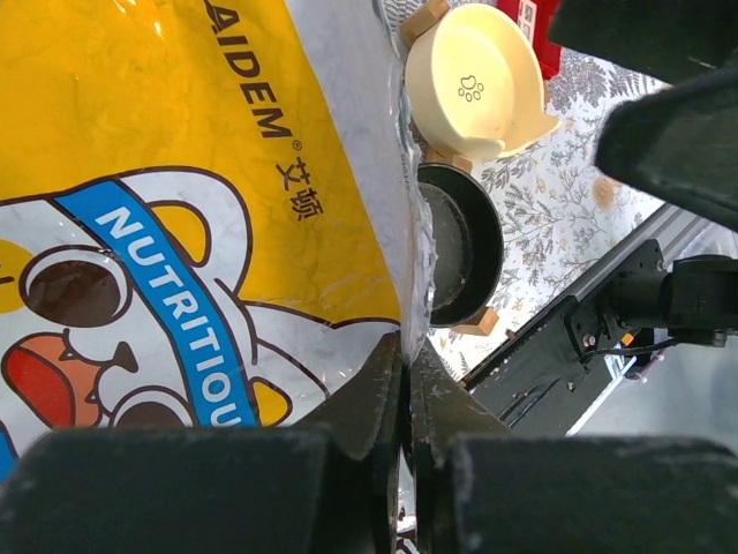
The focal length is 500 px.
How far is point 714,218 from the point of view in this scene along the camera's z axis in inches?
3.55

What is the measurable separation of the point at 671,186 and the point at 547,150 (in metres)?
0.46

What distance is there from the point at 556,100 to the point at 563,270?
186 millimetres

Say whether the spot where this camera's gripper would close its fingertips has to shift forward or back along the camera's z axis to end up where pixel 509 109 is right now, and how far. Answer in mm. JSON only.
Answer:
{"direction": "forward", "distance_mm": 303}

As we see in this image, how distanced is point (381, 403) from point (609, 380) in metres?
0.55

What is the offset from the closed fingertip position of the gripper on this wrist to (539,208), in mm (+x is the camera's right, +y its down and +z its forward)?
(168, -92, 359)

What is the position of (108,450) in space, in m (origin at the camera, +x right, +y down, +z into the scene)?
(-0.018, 0.012, 0.035)

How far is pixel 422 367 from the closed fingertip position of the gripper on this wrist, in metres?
0.04

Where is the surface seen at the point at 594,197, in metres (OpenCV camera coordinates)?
(0.261, -0.092, 0.553)

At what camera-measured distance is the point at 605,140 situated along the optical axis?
0.285 ft

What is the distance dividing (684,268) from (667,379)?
21.9 cm

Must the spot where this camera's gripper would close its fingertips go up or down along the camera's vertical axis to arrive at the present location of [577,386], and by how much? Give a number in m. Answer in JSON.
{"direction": "down", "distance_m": 0.099}

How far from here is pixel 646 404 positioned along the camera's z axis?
1.939 feet

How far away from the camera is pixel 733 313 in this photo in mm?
428

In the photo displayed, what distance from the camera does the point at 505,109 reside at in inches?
17.74

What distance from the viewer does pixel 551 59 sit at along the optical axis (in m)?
0.50

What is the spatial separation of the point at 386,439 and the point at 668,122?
7.1 cm

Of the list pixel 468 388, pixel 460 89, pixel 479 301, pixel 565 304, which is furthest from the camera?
pixel 565 304

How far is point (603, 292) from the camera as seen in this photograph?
539mm

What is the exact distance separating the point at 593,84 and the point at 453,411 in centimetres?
58.9

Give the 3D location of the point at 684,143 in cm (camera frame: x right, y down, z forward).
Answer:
(5.5, -2.3, 8.2)

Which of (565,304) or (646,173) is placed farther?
(565,304)

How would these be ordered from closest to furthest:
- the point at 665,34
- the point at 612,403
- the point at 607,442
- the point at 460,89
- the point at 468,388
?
the point at 607,442 → the point at 665,34 → the point at 460,89 → the point at 468,388 → the point at 612,403

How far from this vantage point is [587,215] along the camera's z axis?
0.55m

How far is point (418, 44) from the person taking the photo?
389 mm

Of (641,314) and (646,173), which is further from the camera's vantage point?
(641,314)

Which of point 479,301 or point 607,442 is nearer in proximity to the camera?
point 607,442
